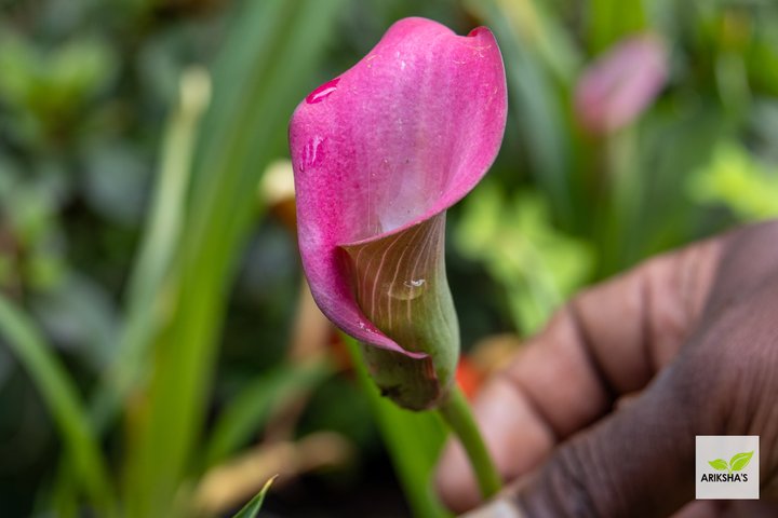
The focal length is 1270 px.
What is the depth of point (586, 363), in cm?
44.6
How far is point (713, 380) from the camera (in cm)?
30.9
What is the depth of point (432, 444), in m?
0.424
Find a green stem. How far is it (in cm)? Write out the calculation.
Location: (471, 440)
Edge pixels: (450, 392), (494, 493)
Span in pixels = √((494 − 450)² + (493 − 392)²) = 110 px
Physical span ≈ 2.8 cm
Distance from the camera = focal length × physical span ÷ span in pixels = 1270 × 2.8 ÷ 110 = 32.3 cm
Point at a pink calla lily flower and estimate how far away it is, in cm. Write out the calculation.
Location: (397, 193)
Edge pixels: (384, 391), (416, 18)
Span in pixels = √((416 − 384)² + (391 − 18)²) = 374 px
Physical span ≈ 8.2 cm
Distance from the camera = focal length × physical span ÷ span in pixels = 1270 × 8.2 ÷ 374 = 27.8 cm
